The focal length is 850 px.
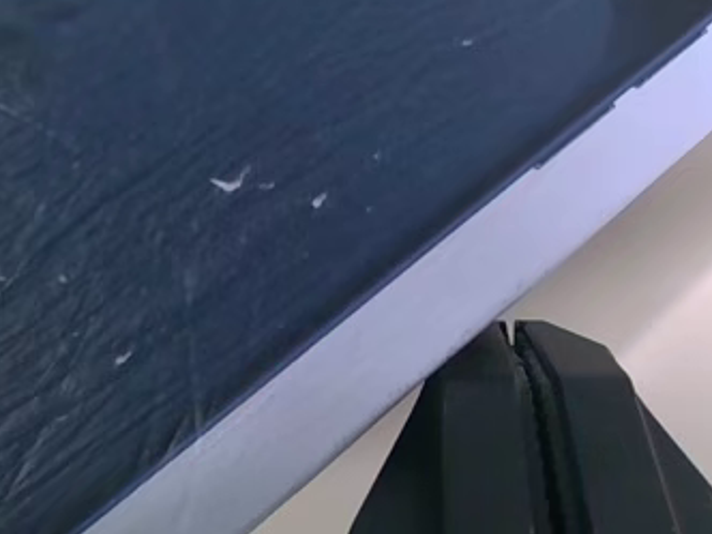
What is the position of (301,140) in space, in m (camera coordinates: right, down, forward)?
(-0.005, -0.013, 0.086)

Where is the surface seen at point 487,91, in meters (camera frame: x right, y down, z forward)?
(0.014, -0.019, 0.090)

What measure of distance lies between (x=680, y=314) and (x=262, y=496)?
0.088m

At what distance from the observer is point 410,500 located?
0.068 metres

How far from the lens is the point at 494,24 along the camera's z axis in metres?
0.092

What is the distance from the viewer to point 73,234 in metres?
0.081

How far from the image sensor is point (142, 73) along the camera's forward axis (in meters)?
0.085

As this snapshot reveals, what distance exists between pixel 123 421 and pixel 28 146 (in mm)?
27

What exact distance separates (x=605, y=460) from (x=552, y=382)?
0.011m

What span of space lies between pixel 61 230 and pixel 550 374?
0.047m

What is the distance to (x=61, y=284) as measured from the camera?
8.0cm

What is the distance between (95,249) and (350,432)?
29 mm

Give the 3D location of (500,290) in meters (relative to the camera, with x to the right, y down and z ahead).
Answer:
(0.014, 0.002, 0.082)

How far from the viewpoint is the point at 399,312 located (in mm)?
81

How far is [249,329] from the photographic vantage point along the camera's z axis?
0.082 meters

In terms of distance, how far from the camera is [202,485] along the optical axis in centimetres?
7.6

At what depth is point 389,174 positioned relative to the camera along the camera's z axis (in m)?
0.087

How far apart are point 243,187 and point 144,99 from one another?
1.3 centimetres
